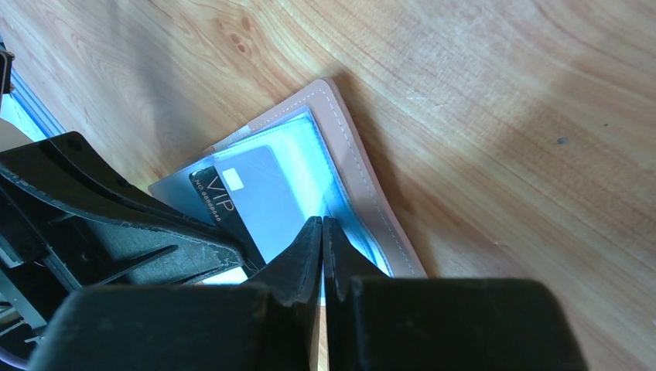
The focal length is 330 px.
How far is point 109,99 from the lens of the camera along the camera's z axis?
0.273 metres

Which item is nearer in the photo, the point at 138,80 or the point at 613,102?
the point at 613,102

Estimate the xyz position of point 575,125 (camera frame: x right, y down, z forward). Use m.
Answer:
(0.062, -0.014, 0.082)

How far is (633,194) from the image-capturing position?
0.080 meters

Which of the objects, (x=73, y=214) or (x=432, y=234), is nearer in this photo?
(x=432, y=234)

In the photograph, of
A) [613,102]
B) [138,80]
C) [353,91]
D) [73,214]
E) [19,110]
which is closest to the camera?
[613,102]

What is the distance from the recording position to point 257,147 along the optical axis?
0.493ft

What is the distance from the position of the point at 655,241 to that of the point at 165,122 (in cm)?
24.4

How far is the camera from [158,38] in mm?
187

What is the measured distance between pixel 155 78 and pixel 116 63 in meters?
0.054

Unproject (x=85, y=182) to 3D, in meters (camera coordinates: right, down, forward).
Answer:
(-0.128, 0.000, 0.175)

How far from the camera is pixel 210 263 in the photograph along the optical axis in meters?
0.182

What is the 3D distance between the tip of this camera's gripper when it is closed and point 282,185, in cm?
2.2

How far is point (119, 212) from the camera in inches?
6.64

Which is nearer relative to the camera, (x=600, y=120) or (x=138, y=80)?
(x=600, y=120)

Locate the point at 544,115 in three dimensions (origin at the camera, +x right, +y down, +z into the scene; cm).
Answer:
(5.7, -1.8, 8.5)

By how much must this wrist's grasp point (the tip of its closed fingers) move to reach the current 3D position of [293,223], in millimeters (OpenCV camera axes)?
(-9, 1, 11)

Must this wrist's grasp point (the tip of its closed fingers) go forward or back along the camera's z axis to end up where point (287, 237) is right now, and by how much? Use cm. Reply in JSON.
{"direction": "forward", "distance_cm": 1.9}

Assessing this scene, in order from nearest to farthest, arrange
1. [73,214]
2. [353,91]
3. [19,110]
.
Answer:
1. [353,91]
2. [73,214]
3. [19,110]

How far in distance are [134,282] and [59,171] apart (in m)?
0.070

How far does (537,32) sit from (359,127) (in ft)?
0.201

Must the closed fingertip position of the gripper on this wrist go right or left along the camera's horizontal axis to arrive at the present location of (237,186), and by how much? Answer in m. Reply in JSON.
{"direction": "left", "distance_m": 0.038}

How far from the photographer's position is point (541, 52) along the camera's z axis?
0.263ft

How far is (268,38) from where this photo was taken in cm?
13.5

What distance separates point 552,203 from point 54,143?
0.224 m

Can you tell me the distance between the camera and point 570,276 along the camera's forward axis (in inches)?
3.85

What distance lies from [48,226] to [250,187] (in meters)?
0.101
